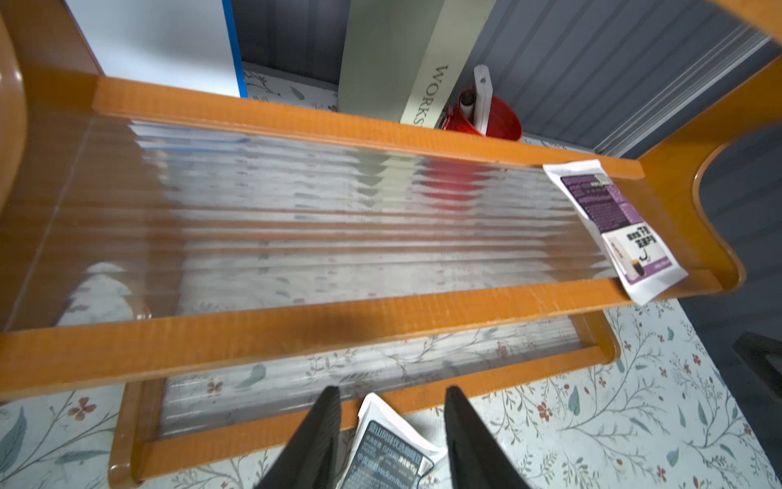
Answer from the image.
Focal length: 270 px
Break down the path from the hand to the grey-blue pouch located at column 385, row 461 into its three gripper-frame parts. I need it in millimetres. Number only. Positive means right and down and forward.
(-3, 150, 56)
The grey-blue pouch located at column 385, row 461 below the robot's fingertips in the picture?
yes
